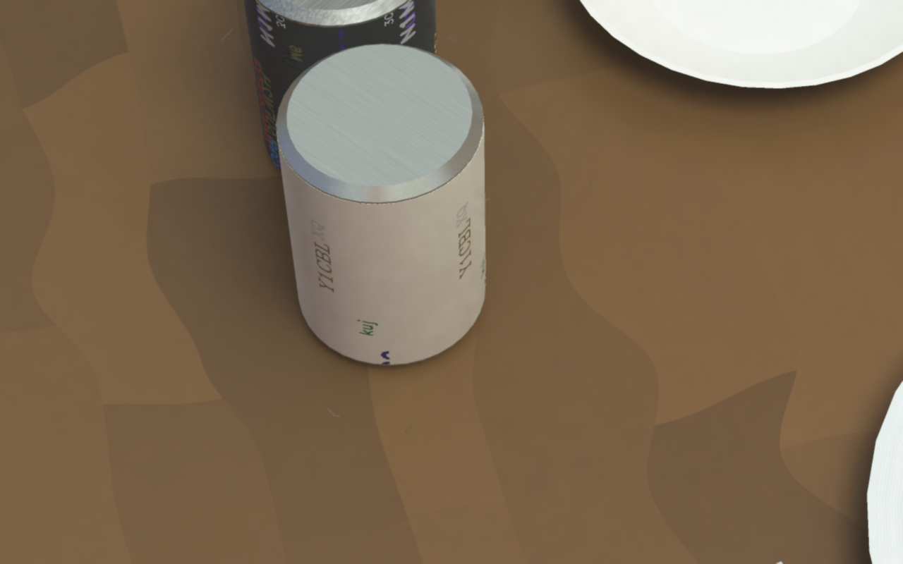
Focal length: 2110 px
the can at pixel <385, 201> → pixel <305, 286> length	8.2 centimetres
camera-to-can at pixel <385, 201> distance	72.9 centimetres
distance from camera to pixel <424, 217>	74.1 centimetres
